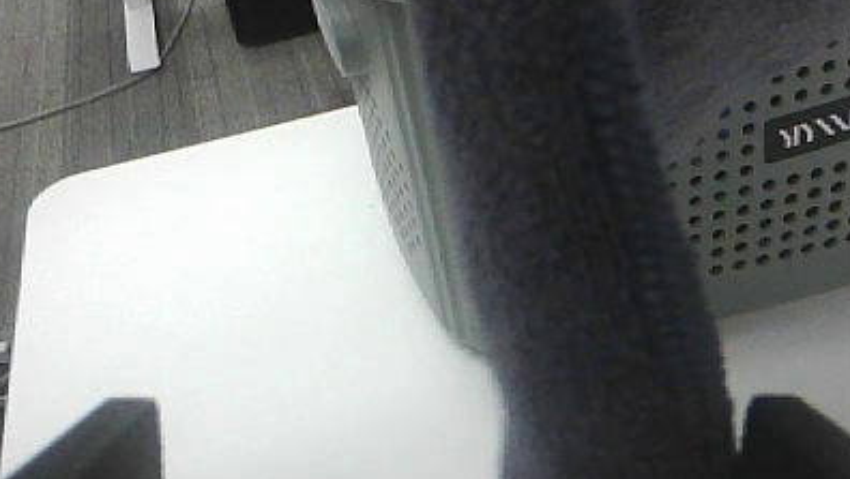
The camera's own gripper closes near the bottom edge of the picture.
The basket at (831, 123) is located 36 cm from the end effector's fingertips.
